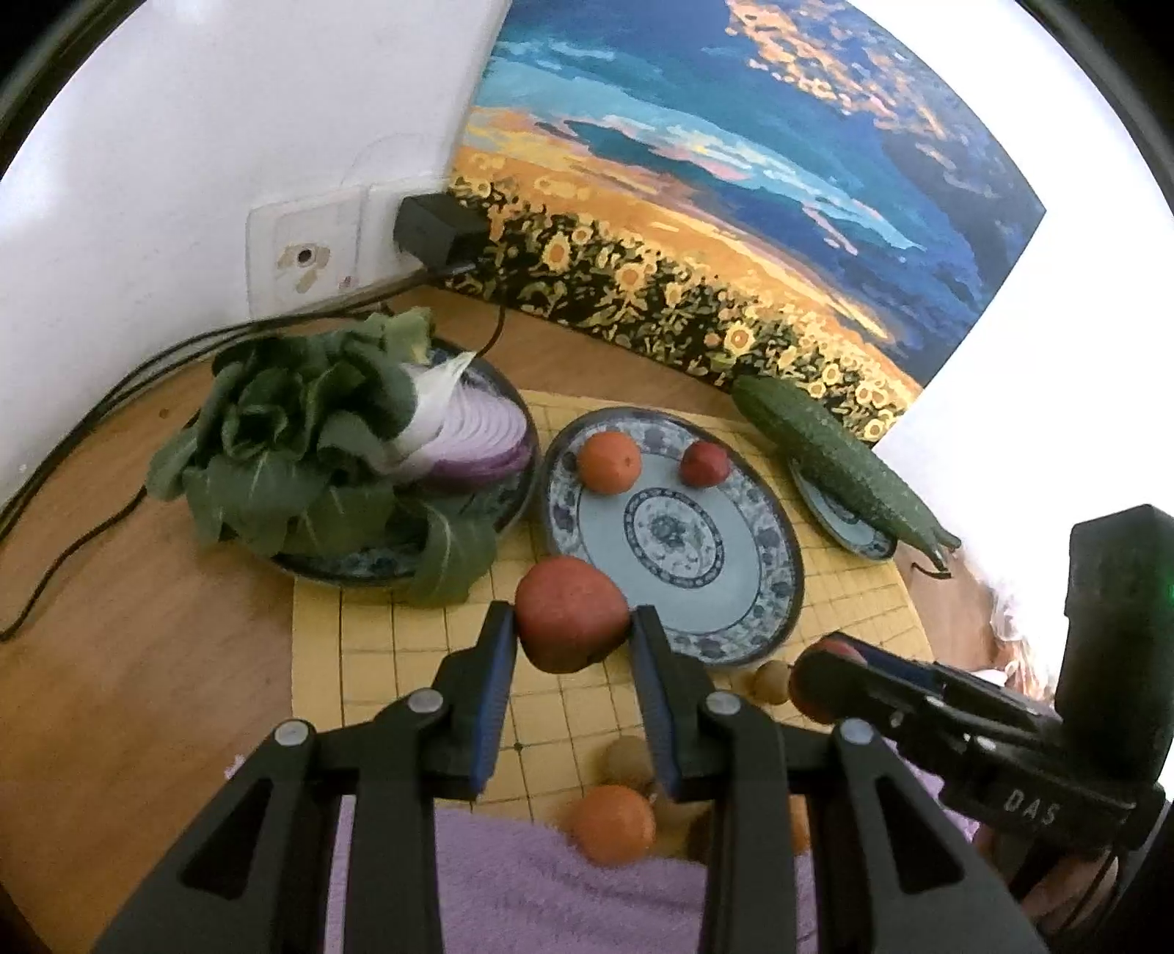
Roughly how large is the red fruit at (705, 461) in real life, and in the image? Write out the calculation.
True size ~ 2.9 cm
Endpoints: (705, 441), (705, 487)
Apparent size = 487 - 441 = 46 px
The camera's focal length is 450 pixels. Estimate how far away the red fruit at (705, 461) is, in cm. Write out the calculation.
Depth = focal length * true size / apparent size = 450 * 2.9 / 46 = 28.4 cm
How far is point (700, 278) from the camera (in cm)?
32.4
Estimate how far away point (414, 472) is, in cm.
17.3
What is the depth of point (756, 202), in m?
0.265
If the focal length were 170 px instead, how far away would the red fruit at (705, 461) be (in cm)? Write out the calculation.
Depth = focal length * true size / apparent size = 170 * 2.9 / 46 = 10.7 cm
